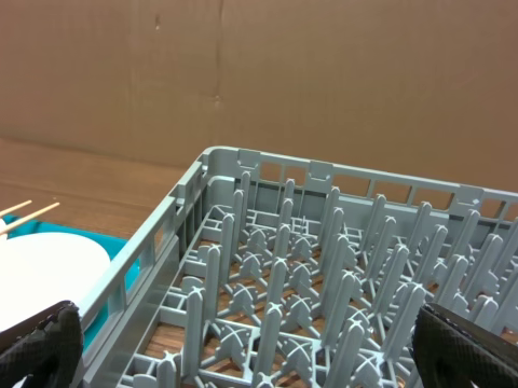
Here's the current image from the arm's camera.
<question>Is the gripper currently to the right of the white bowl at (x=23, y=281), so that it must move left? Yes or no?</question>
<answer>Yes</answer>
<question>gripper pushed 2.7 inches where it points... still short of the white bowl at (x=23, y=281)? Yes or no?</question>
<answer>Yes</answer>
